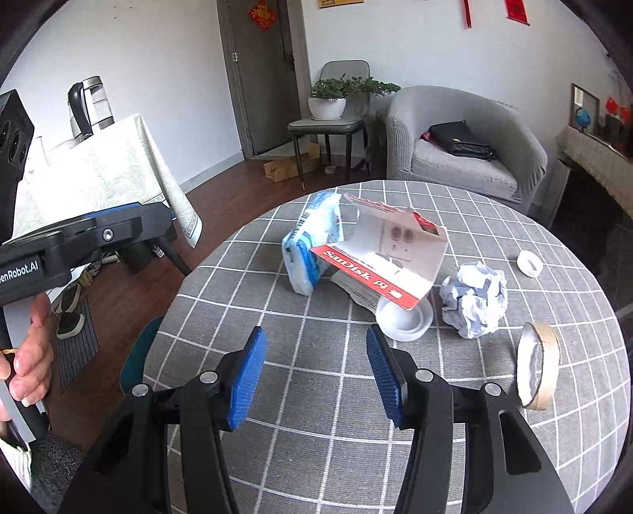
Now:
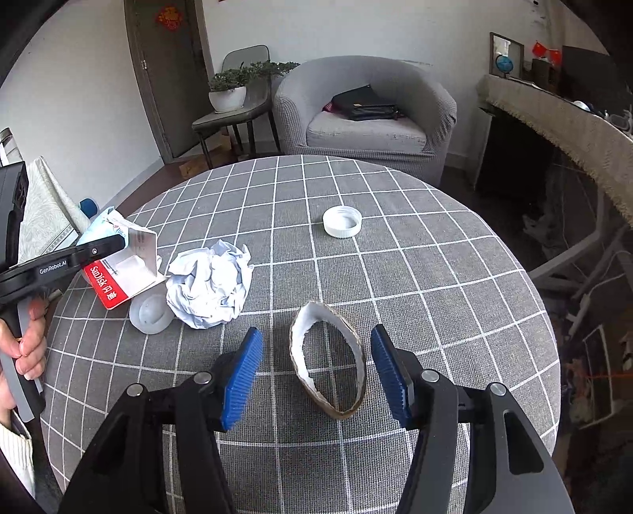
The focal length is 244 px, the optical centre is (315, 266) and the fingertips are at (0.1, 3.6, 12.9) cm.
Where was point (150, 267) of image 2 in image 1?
[422, 272]
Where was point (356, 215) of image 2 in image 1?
[536, 261]
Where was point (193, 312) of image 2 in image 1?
[486, 323]
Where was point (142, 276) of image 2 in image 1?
[414, 280]
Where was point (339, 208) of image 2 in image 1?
[527, 253]
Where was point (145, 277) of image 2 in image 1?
[420, 282]
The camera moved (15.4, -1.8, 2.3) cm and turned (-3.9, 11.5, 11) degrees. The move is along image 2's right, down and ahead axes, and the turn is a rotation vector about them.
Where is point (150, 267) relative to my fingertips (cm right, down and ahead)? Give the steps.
Match in image 1: (422, 272)
Lens distortion: too large to triangulate
Estimated depth ≈ 14.1 cm
Right of the camera ≈ -11.5 cm
Down from the camera ≈ 0.0 cm
From the fingertips = (right, down, depth) - fingertips = (-11.5, 0.0, 14.1) - (0.1, 3.6, 12.9) = (-11.6, -3.6, 1.2) cm
Would the fingertips close on that exact spot? no
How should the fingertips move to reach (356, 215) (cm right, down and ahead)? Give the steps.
Match in image 1: (536, 261)
Lens distortion: too large to triangulate
Estimated depth ≈ 19.5 cm
Right of the camera = (x - centre x) · depth / focal length = (356 - 315) · 19.5 / 244 = 3.3 cm
Down from the camera = (y - centre y) · depth / focal length = (215 - 266) · 19.5 / 244 = -4.1 cm
From the fingertips = (right, down, depth) - fingertips = (3.3, -4.1, 19.5) - (0.1, 3.6, 12.9) = (3.2, -7.7, 6.6) cm
Would the fingertips close on that exact spot? no
